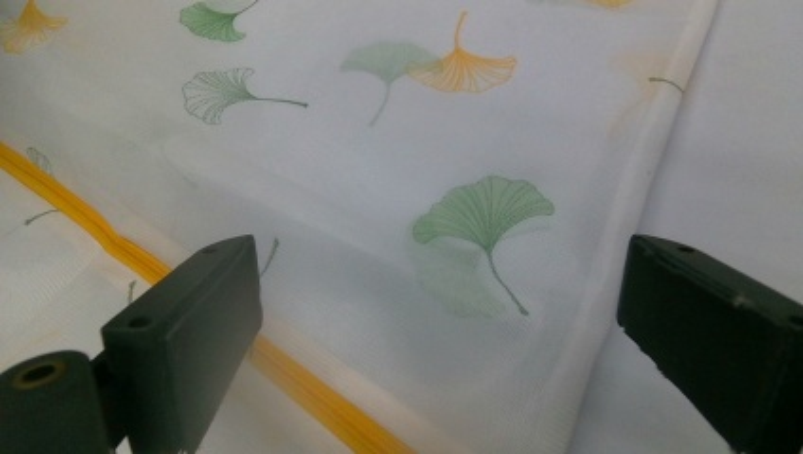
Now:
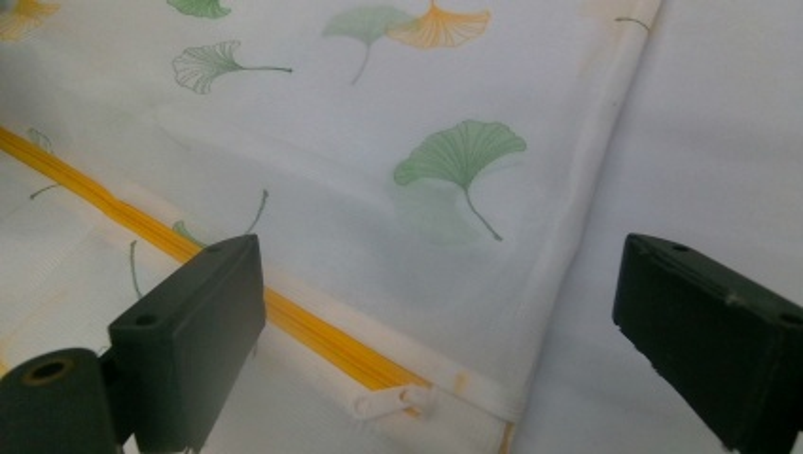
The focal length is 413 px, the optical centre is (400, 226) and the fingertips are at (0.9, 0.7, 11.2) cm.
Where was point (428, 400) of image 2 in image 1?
out of view
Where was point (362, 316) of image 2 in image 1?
[375, 389]
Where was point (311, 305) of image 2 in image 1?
[319, 370]
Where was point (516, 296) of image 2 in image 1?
[542, 380]
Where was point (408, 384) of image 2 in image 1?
out of view
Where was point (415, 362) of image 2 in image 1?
[433, 450]
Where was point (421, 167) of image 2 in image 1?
[442, 224]
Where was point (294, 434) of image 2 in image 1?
out of view
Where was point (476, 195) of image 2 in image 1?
[500, 260]
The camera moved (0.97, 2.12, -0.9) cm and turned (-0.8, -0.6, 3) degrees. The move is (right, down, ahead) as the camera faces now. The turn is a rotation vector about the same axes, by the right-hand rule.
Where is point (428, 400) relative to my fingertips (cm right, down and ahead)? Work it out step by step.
Match in image 1: out of view, so can't triangulate
Estimated depth ≈ 13.3 cm
Right of the camera = (x - centre x) × depth / focal length = (428 - 400) × 13.3 / 413 = 0.9 cm
Down from the camera = (y - centre y) × depth / focal length = (400 - 226) × 13.3 / 413 = 5.6 cm
Offset = (right, down, depth) - fingertips = (0.9, 5.6, 13.3) - (0.9, 0.7, 11.2) = (0.0, 4.9, 2.1) cm
Between the fingers? no
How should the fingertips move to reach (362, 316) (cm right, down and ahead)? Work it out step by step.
Match in image 1: (375, 389)
Lens distortion: small
With the camera's turn undone = (375, 389) rotated by (0.8, 0.6, -3) degrees = (388, 383)
Disparity in y = 383 - 316 = 67 px
Pixels from centre = 383 - 226 = 157 px
Depth = (focal length × move down - pixels from centre × move ahead) / disparity = (413 × 2.12 - 157 × (-0.9)) / 67 = (875.56 - (-141.3)) / 67 = 1016.86 / 67 = 15.2 cm
Right of the camera = (x - centre x) × depth / focal length = (362 - 400) × 15.2 / 413 = -1.4 cm
Down from the camera = (y - centre y) × depth / focal length = (316 - 226) × 15.2 / 413 = 3.3 cm
Offset = (right, down, depth) - fingertips = (-1.4, 3.3, 15.2) - (0.9, 0.7, 11.2) = (-2.3, 2.6, 4.0) cm
Between the fingers? no
